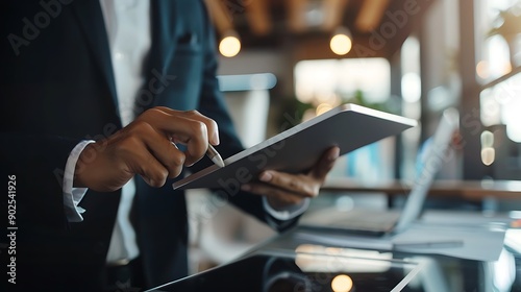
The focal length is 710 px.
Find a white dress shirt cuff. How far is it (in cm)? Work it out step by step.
Pixel: (68, 184)
Edge pixels: (71, 221), (78, 143)
Size in pixels = sqrt((78 - 71)**2 + (221 - 143)**2) = 78 px
True size ~ 8.0 cm
Distance from the camera = focal length * true size / size in pixels = 710 * 8.0 / 78 = 72.8 cm
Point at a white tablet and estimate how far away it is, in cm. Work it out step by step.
Pixel: (300, 146)
Edge pixels: (175, 188), (411, 119)
Size in pixels = sqrt((411 - 175)**2 + (188 - 119)**2) = 246 px
True size ~ 27.8 cm
Distance from the camera = focal length * true size / size in pixels = 710 * 27.8 / 246 = 80.2 cm
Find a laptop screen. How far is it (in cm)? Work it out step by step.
Pixel: (429, 168)
Edge pixels: (399, 232), (454, 108)
Size in pixels = sqrt((454 - 399)**2 + (232 - 108)**2) = 136 px
True size ~ 21.4 cm
Distance from the camera = focal length * true size / size in pixels = 710 * 21.4 / 136 = 111.7 cm
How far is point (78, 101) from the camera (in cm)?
82.0
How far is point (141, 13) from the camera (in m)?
0.91
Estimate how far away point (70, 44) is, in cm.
81.3
